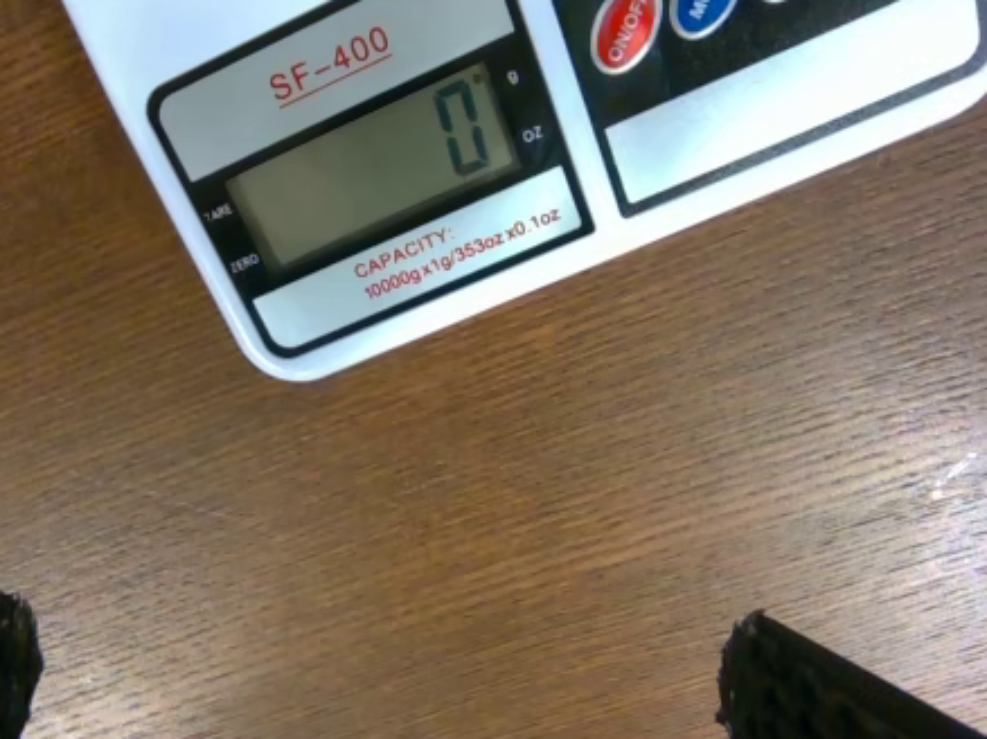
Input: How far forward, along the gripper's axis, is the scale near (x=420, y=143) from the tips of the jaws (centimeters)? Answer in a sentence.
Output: In the pointing direction, the distance still to close between the jaws and the scale is 7.0 centimetres.
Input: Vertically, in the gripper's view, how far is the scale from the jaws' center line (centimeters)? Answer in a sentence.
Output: Seen from the wrist camera, the scale sits off the gripper axis vertically, at 5.4 centimetres up.
